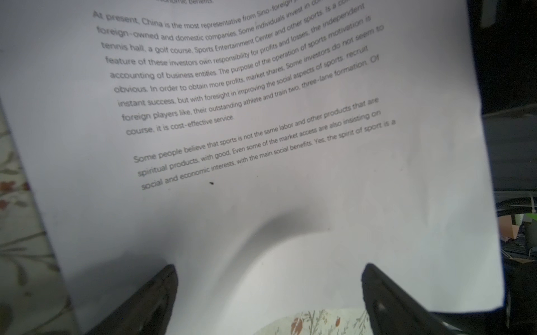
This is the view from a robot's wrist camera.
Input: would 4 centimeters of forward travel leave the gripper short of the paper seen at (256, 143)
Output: yep
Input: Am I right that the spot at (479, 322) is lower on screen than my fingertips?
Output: yep
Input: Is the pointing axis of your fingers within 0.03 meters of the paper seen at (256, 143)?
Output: nope
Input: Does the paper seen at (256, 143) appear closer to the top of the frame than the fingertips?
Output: yep
